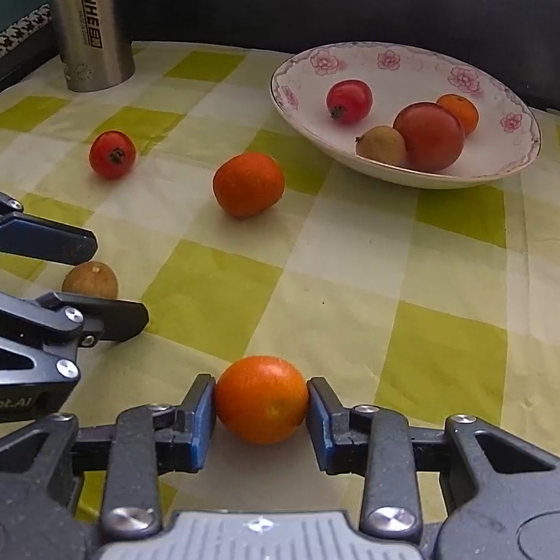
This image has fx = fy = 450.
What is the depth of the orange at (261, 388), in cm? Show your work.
Actual span ≈ 2.7 cm
Edges: (261, 355), (261, 445)
Span in the image = 445 - 355 = 90 px
Distance from the camera = focal length × actual span / span in the image = 450 × 2.7 / 90 = 13.5 cm
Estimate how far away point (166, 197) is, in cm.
24.4
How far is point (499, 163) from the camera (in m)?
0.239
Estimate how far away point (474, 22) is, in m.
0.286
